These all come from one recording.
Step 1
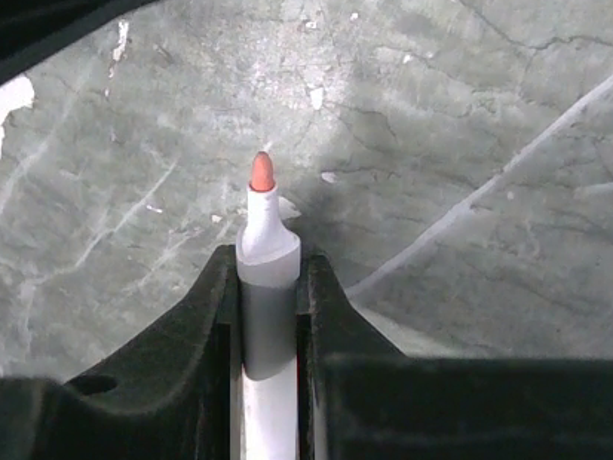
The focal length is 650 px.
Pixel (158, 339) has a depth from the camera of 3.7 inches.
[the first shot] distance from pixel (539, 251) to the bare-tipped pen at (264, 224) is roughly 2.2 inches
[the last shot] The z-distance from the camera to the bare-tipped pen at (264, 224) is 4.9 inches.
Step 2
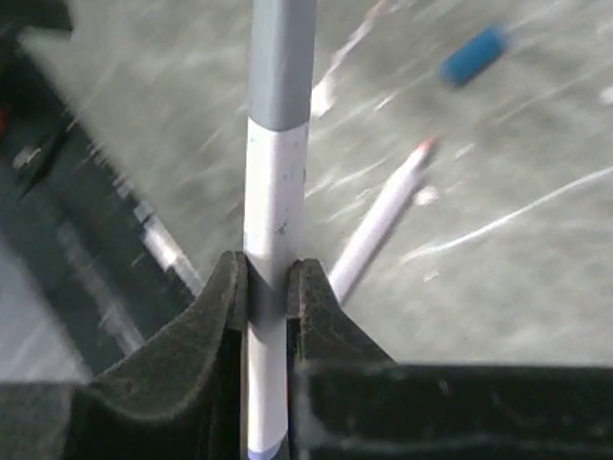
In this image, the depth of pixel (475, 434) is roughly 1.3 inches.
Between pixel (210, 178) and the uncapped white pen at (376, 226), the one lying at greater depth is pixel (210, 178).
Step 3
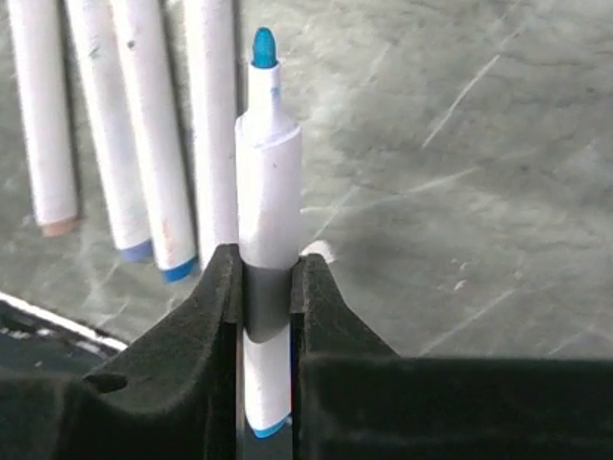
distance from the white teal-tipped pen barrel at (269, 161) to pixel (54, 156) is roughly 4.4 inches
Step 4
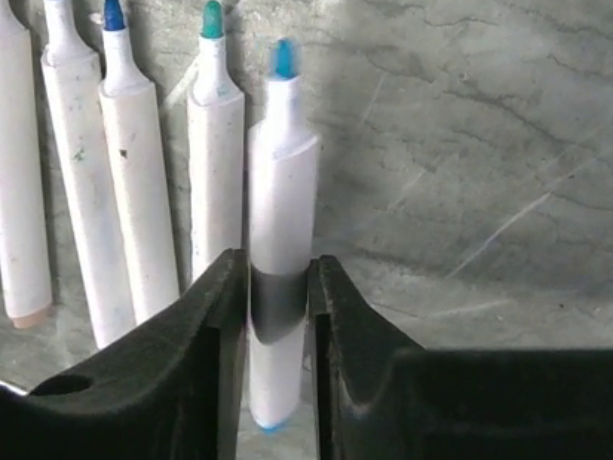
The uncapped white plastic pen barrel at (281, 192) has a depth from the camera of 5.2 inches.
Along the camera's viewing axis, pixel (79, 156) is 6.0 inches out.
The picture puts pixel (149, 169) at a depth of 6.1 inches.
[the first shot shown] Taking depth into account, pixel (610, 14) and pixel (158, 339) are 3.5 inches apart.
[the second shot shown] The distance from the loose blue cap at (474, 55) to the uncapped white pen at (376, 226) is 3.7 inches.
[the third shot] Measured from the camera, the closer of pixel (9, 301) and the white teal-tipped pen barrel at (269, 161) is the white teal-tipped pen barrel at (269, 161).
